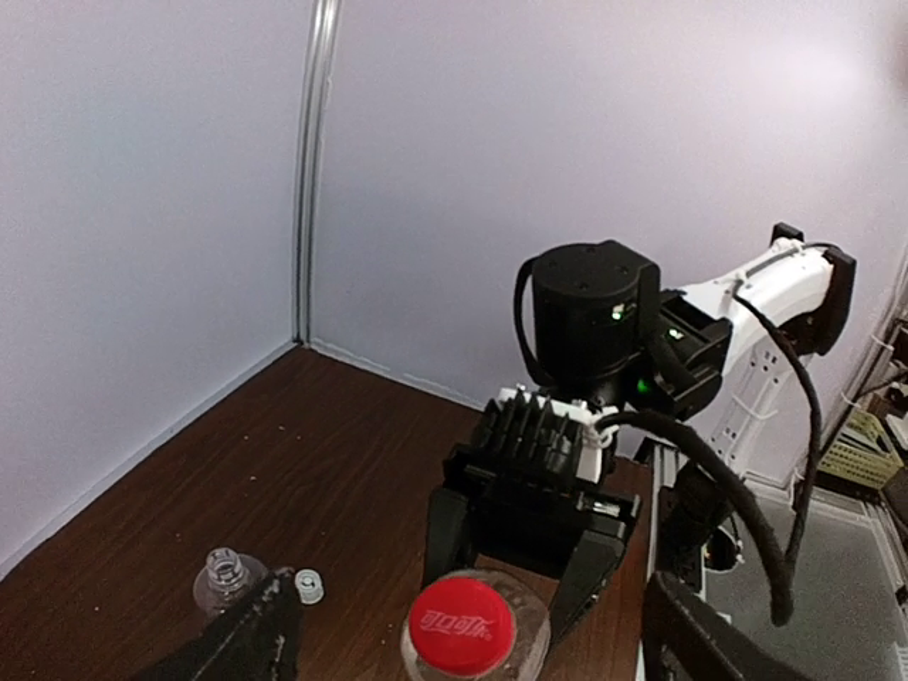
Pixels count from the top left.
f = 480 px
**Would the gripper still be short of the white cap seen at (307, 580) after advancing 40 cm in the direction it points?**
No

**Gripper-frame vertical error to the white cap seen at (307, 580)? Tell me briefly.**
It's 32.5 cm down.

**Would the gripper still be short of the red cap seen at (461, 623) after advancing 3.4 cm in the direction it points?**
No

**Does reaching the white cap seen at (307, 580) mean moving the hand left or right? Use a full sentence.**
Horizontally, the white cap seen at (307, 580) is offset from the gripper to the left.

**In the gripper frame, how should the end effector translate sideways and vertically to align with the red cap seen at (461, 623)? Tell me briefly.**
You'd move 0.3 cm left and 3.0 cm down.

